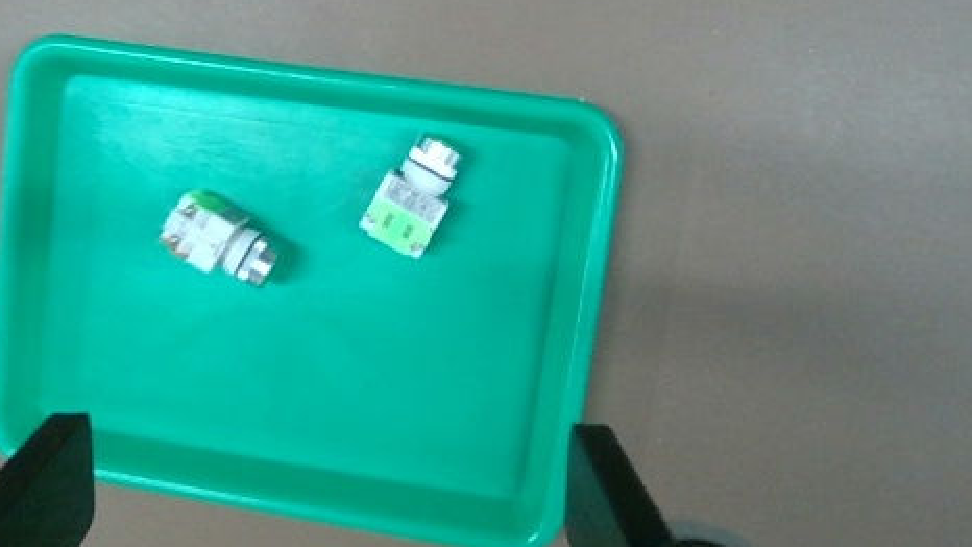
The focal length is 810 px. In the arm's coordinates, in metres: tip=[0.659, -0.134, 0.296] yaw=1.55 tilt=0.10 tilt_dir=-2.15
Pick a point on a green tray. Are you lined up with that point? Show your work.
Green tray: at (313, 458)
Spot straight below the gripper: (411, 254)
Gap right in the picture ≈ -0.061 m
Gap up in the picture ≈ -0.122 m
Picture right, in the arm's axes = (cos(yaw), sin(yaw)) = (cos(1.55), sin(1.55)) = (0.021, 1.000)
Picture up, in the arm's axes = (-sin(yaw), cos(yaw)) = (-1.000, 0.021)
Move = gap right × picture right + gap up × picture up = -0.061 × (0.021, 1.000) + (-0.122) × (-1.000, 0.021) = (0.121, -0.064) m
New position = tip + move = (0.659, -0.134) + (0.121, -0.064) = (0.780, -0.198) m
Distance to move = √(0.121² + (-0.064)²) = 0.137 m
Lined up (within 0.02 m)? 0.137 ≥ 0.02, so no
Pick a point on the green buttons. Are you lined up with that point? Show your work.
Green buttons: at (213, 239)
Spot straight below the gripper: (411, 254)
Gap right in the picture ≈ -0.104 m
Gap up in the picture ≈ 0.015 m
Picture right, in the arm's axes = (cos(yaw), sin(yaw)) = (cos(1.55), sin(1.55)) = (0.021, 1.000)
Picture up, in the arm's axes = (-sin(yaw), cos(yaw)) = (-1.000, 0.021)
Move = gap right × picture right + gap up × picture up = -0.104 × (0.021, 1.000) + 0.015 × (-1.000, 0.021) = (-0.017, -0.104) m
New position = tip + move = (0.659, -0.134) + (-0.017, -0.104) = (0.642, -0.238) m
Distance to move = √((-0.017)² + (-0.104)²) = 0.105 m
Lined up (within 0.02 m)? 0.105 ≥ 0.02, so no
